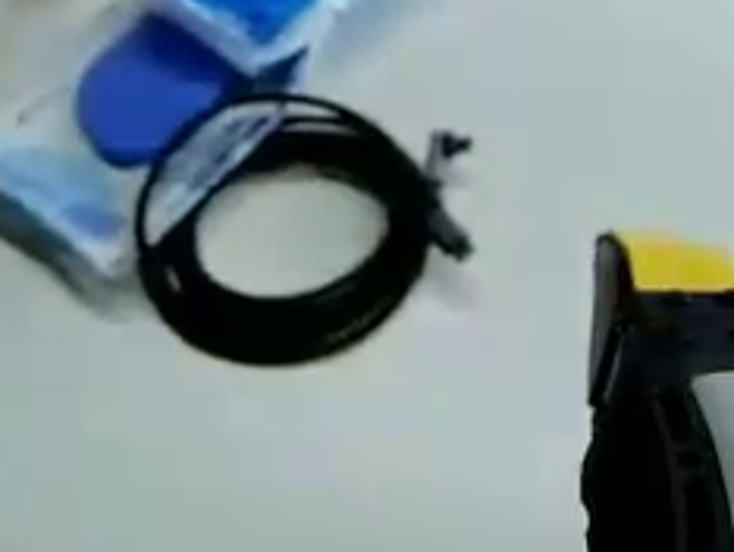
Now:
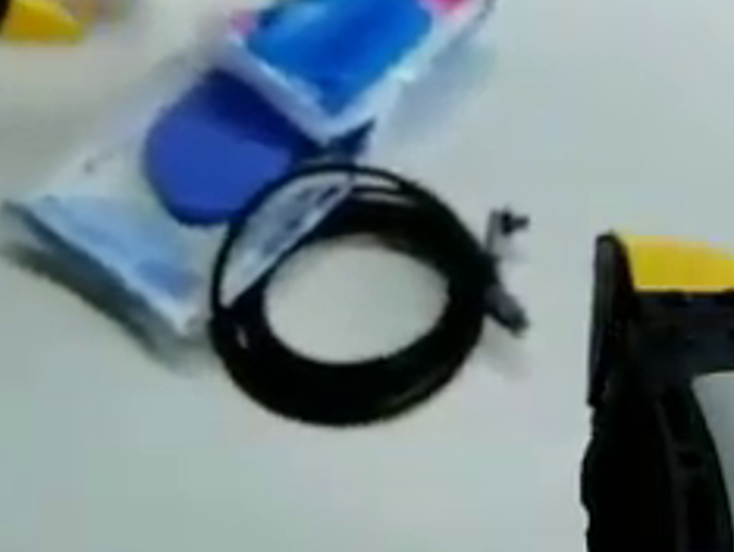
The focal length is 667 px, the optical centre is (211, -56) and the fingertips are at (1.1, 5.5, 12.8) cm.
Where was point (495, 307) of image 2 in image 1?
[438, 233]
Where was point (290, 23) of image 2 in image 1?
out of view
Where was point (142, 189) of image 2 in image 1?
[74, 136]
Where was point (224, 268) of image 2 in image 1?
[147, 204]
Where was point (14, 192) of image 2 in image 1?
out of view
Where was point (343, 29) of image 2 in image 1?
out of view
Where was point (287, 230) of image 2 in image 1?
[214, 164]
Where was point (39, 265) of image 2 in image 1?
out of view
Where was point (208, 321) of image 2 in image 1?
[136, 261]
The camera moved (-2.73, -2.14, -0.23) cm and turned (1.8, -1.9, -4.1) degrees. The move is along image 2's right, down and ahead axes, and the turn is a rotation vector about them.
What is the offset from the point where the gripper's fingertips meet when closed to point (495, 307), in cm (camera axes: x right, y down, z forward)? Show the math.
Match in image 1: (438, 233)
Lens distortion: too large to triangulate
Estimated depth ≈ 19.8 cm
Right of the camera ≈ 10.2 cm
Down from the camera ≈ 13.0 cm
From the fingertips = (right, down, depth) - fingertips = (10.2, 13.0, 19.8) - (1.1, 5.5, 12.8) = (9.1, 7.5, 7.0) cm
Between the fingers? no
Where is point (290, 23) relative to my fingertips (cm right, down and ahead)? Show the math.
Match in image 1: out of view, so can't triangulate
Estimated depth ≈ 31.6 cm
Right of the camera = (x - centre x) * depth / focal length = (290 - 211) * 31.6 / 667 = 3.7 cm
Down from the camera = (y - centre y) * depth / focal length = (23 - (-56)) * 31.6 / 667 = 3.7 cm
From the fingertips = (right, down, depth) - fingertips = (3.7, 3.7, 31.6) - (1.1, 5.5, 12.8) = (2.6, -1.8, 18.8) cm
Between the fingers? no
